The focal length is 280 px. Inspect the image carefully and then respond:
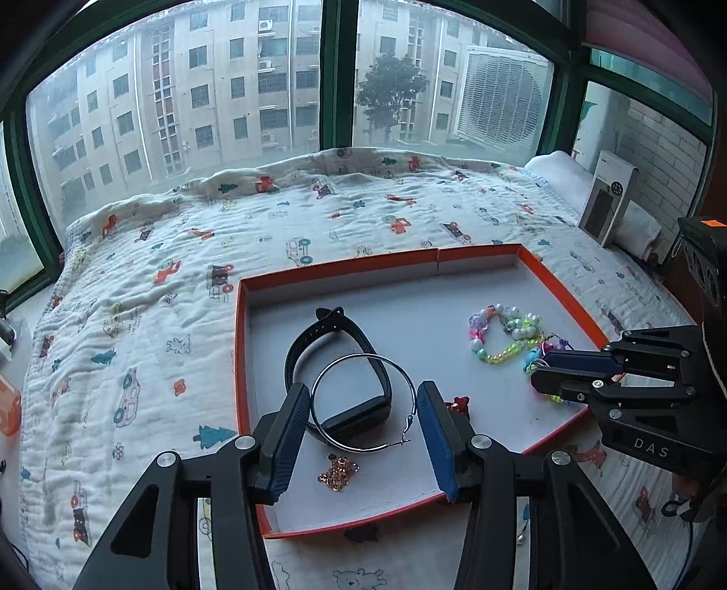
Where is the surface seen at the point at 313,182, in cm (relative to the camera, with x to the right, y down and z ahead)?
(-7.9, -20.8, 39.6)

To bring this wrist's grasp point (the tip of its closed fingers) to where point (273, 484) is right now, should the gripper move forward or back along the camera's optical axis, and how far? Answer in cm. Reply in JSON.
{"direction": "back", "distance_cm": 6.4}

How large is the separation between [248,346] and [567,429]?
0.256 metres

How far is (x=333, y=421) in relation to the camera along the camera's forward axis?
0.145 metres

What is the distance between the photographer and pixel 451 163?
1.687ft

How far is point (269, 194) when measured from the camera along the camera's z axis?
0.390m

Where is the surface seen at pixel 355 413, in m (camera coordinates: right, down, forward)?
(-0.005, 0.054, 0.149)

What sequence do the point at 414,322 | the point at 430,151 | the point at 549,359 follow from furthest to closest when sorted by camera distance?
the point at 430,151 → the point at 414,322 → the point at 549,359

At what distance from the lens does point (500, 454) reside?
6.9 cm

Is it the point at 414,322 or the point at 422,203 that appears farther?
the point at 422,203

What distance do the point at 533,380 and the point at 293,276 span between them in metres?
0.201

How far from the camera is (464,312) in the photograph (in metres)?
0.243

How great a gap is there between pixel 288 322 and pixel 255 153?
35.2 centimetres

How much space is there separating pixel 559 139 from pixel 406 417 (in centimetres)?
83.5

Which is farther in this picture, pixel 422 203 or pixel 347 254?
pixel 422 203

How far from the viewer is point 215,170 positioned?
1.250 feet

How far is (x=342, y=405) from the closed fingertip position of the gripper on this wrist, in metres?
0.056

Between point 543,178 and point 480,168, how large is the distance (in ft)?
0.565

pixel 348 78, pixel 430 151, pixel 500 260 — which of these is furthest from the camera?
pixel 430 151

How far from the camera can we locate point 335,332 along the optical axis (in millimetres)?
220

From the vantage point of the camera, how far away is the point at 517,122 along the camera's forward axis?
0.509 m

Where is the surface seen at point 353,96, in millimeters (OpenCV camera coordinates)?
(-17, -362, 357)

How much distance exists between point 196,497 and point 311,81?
52.1cm

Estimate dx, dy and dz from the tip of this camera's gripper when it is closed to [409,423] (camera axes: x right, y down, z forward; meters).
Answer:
(0.030, 0.036, 0.041)

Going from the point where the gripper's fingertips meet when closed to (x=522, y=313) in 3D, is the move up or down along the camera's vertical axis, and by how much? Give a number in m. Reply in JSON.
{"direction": "up", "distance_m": 0.037}

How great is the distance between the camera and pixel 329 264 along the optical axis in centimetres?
23.6

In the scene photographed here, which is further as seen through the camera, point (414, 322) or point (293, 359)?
point (414, 322)
